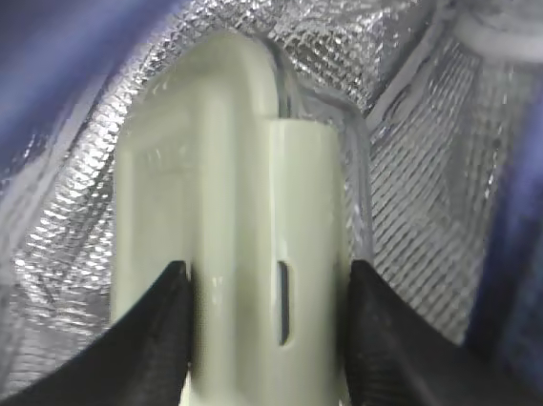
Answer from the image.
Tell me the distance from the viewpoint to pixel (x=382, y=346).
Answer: 8.3 cm.
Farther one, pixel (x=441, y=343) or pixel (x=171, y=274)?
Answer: Pixel (x=171, y=274).
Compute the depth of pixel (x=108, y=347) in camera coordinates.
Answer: 7.9 cm.
